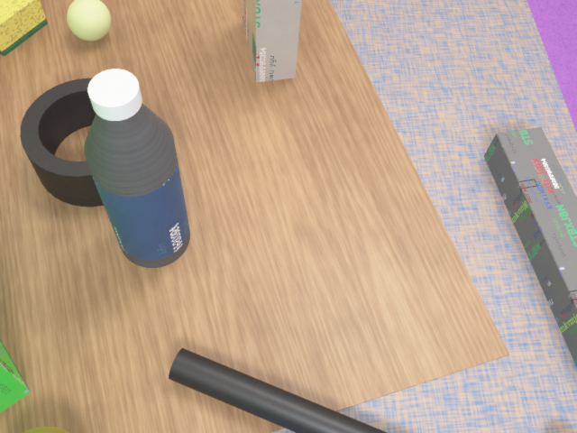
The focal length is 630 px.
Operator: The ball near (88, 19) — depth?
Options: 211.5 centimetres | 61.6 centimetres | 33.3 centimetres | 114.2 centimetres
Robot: 61.6 centimetres
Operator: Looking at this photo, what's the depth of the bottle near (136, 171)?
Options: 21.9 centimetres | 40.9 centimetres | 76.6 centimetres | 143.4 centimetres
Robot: 40.9 centimetres
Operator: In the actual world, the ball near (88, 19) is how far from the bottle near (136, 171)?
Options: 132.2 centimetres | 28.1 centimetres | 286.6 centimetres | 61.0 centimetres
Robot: 28.1 centimetres
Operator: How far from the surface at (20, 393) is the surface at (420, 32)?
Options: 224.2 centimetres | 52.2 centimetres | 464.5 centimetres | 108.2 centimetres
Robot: 52.2 centimetres
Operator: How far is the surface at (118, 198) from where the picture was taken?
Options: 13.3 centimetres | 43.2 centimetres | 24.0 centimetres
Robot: 43.2 centimetres
